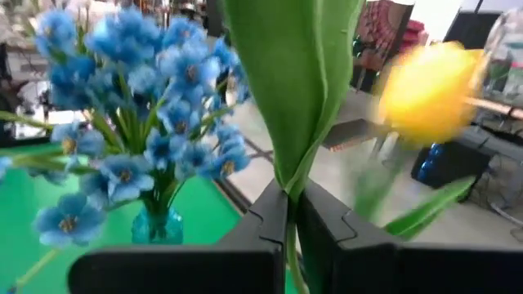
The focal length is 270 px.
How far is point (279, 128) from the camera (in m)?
0.090
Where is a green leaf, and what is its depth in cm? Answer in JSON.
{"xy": [291, 33], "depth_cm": 8.2}
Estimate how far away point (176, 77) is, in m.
0.190
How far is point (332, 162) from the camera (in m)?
2.515
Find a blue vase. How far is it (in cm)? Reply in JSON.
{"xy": [157, 229], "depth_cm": 29.0}
